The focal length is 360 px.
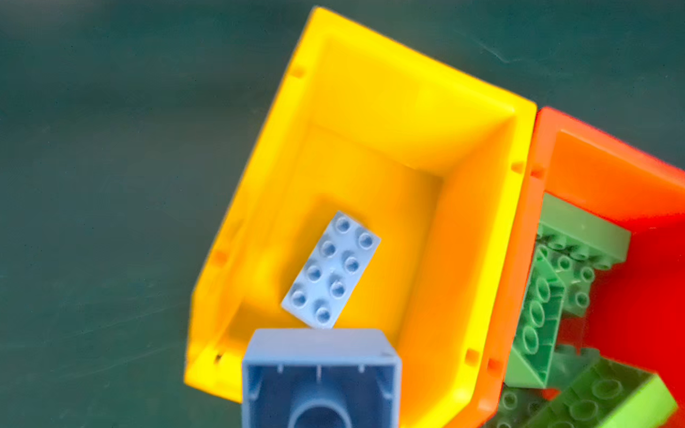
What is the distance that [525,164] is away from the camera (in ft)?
0.618

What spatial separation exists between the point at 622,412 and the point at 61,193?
12.76 inches

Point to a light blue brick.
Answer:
(319,403)

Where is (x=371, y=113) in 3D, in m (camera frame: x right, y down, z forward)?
(0.016, -0.055, 0.228)

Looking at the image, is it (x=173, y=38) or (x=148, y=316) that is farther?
(x=173, y=38)

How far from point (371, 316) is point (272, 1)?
0.222 m

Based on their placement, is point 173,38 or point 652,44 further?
point 652,44

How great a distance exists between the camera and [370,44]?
19.2cm

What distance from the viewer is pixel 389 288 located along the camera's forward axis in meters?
0.231

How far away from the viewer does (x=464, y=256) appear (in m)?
0.186

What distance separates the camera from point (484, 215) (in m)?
0.185

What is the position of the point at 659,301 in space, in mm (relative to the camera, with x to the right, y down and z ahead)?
(174, 47, 214)

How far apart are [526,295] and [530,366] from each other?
0.119 ft

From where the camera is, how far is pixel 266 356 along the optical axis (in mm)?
67

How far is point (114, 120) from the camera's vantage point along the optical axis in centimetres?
22.8

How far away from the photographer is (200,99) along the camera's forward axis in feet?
0.801

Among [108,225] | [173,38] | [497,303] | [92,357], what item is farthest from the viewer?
[173,38]

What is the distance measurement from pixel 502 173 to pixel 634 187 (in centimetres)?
8.6
